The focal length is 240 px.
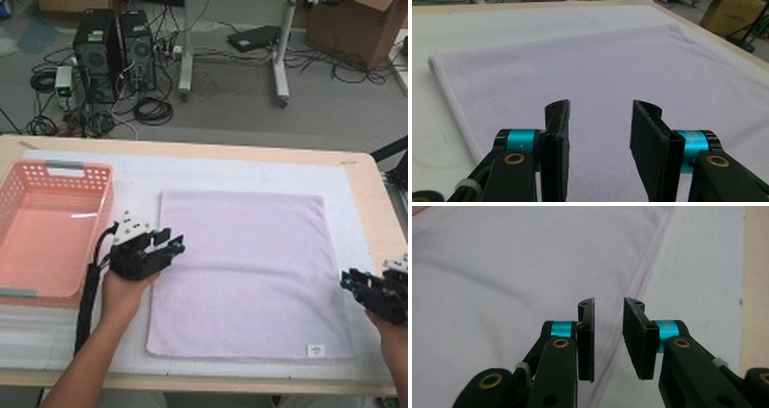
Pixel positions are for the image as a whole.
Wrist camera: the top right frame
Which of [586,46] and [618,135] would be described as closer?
[618,135]

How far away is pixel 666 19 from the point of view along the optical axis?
1.576 feet

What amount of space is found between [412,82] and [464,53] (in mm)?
61

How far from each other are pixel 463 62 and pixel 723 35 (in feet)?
9.292

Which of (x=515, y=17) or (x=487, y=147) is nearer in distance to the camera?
(x=487, y=147)

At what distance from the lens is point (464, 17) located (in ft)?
0.978

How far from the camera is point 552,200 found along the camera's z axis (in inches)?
2.90

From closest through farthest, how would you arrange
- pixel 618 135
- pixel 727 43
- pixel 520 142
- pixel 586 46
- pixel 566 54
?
pixel 520 142
pixel 618 135
pixel 566 54
pixel 586 46
pixel 727 43

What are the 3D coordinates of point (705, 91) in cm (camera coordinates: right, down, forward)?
(13.9, -1.2, 29.7)

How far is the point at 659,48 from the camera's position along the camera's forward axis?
0.359 m

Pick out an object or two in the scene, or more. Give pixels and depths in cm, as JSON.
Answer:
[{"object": "towel", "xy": [608, 59], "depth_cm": 29.9}]

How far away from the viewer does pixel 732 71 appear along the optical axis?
0.360 meters

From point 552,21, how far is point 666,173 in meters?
0.315

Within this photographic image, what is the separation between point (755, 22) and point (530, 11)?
2.654 metres

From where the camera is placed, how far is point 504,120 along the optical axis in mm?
185

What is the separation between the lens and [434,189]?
0.436 feet

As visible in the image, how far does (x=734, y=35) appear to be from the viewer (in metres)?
2.506

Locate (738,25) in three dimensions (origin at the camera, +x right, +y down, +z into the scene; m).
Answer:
(1.464, -0.741, 2.464)
